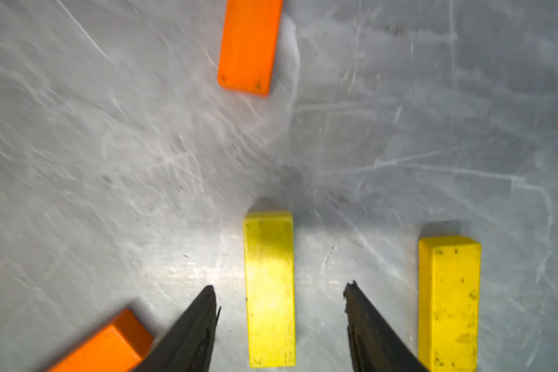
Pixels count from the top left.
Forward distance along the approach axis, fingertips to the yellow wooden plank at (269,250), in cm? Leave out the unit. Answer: 3
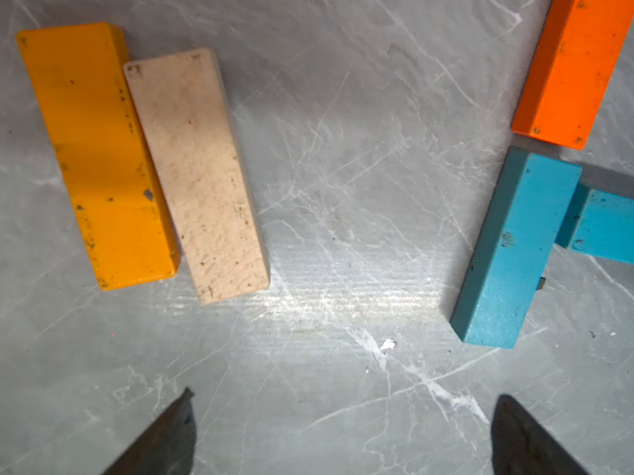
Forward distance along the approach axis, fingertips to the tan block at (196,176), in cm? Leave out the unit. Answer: 7
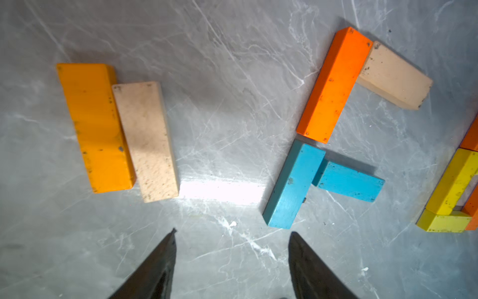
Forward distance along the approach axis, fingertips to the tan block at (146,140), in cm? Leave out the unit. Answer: 5
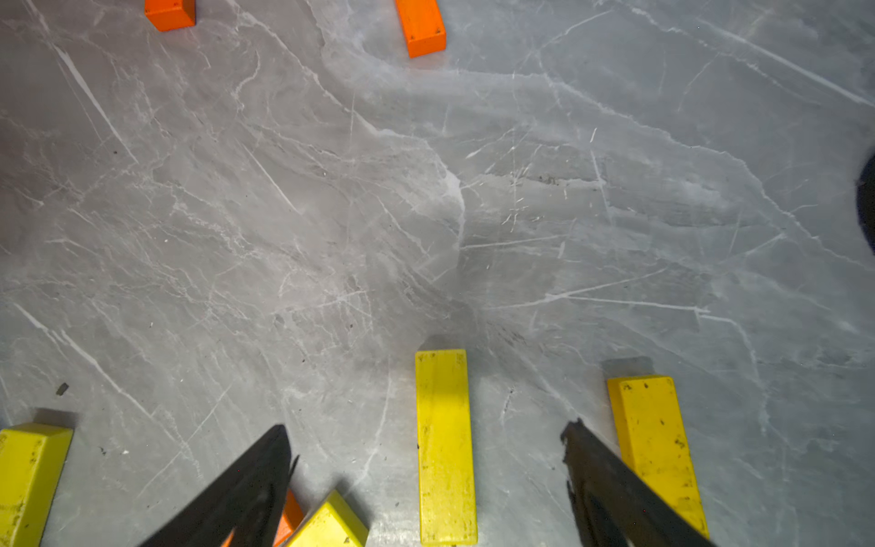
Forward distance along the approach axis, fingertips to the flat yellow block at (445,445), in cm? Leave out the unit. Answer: 5
